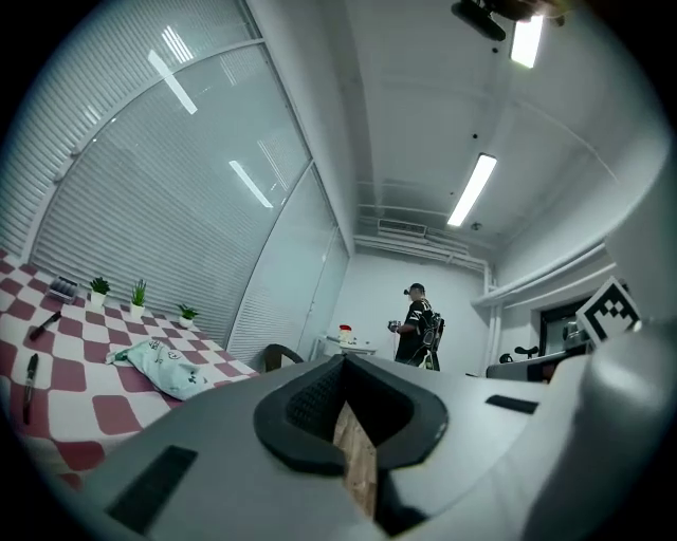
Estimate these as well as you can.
the point at (323, 227) depth value (feet): 6
the point at (268, 247) distance to camera (feet): 4
depth order the point at (316, 220) vs the point at (366, 339) - farther: point at (366, 339)
farther from camera (the point at (450, 259) vs the point at (309, 320)): point at (450, 259)
